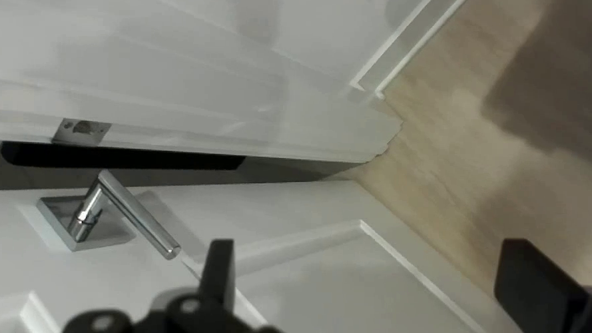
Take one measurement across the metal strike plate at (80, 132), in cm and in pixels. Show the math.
Real span ≈ 5.0 cm
Endpoints: (56, 130), (104, 135)
Span in pixels = √((104 − 56)² + (135 − 130)²) = 48 px
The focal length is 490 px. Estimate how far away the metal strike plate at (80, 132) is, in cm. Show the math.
Distance = focal length × real span ÷ span in pixels = 490 × 5.0 ÷ 48 = 51.0 cm
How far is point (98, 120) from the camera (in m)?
0.48
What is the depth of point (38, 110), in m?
0.44
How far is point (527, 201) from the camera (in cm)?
111.0
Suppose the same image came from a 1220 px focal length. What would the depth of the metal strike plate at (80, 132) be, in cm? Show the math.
Distance = focal length × real span ÷ span in pixels = 1220 × 5.0 ÷ 48 = 127.1 cm
